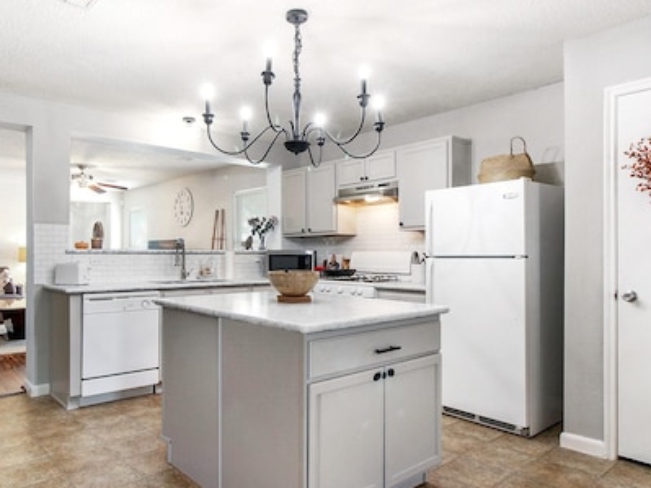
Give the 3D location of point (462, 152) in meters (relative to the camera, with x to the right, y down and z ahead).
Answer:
(1.13, -0.75, 4.28)

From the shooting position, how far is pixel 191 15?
2.64 m

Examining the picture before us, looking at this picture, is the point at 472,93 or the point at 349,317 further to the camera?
the point at 472,93

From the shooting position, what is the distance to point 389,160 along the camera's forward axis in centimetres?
451

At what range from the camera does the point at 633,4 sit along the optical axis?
2704mm

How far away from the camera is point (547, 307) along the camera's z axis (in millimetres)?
3338

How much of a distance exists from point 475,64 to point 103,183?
23.1 ft

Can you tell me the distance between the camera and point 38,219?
385 centimetres

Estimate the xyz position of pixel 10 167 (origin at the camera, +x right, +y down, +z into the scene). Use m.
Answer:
(-4.63, -1.12, 7.00)

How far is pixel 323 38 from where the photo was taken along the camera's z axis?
2962mm

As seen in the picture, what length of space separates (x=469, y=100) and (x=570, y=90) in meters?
1.18

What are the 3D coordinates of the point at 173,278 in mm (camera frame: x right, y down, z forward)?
(-1491, 338, 4751)

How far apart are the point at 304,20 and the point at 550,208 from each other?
6.54 feet

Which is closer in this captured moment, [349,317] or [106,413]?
[349,317]

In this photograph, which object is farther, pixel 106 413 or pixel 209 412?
pixel 106 413

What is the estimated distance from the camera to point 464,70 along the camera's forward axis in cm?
356

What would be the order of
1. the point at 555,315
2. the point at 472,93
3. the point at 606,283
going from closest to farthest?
the point at 606,283 → the point at 555,315 → the point at 472,93

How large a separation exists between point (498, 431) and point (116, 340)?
2.76m

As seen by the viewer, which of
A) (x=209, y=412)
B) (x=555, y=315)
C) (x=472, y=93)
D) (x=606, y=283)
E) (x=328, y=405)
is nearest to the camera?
(x=328, y=405)

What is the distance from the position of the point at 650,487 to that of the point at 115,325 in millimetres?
3414

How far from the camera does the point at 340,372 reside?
1.91 meters

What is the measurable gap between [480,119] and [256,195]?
12.1 ft

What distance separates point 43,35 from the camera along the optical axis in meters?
2.81
